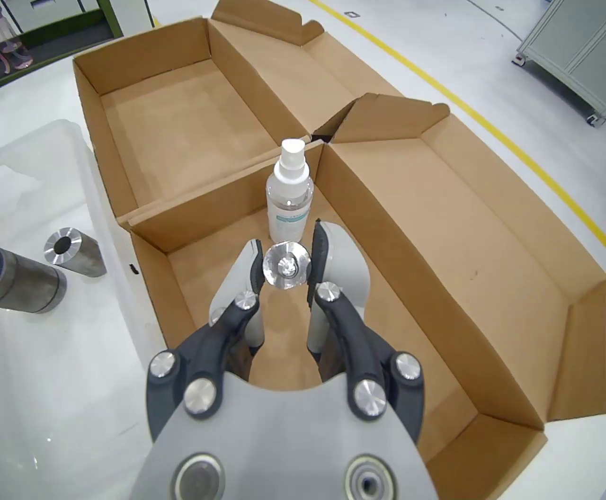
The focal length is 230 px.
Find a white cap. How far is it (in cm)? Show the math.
Pixel: (292, 158)
Endpoints: (291, 138), (291, 185)
Apparent size = 185 − 138 = 47 px
Real size ≈ 3.3 cm
Distance from the camera = focal length × real size / apparent size = 230 × 3.3 / 47 = 16.1 cm
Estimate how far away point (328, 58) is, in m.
0.44
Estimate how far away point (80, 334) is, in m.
0.23
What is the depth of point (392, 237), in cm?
22.6
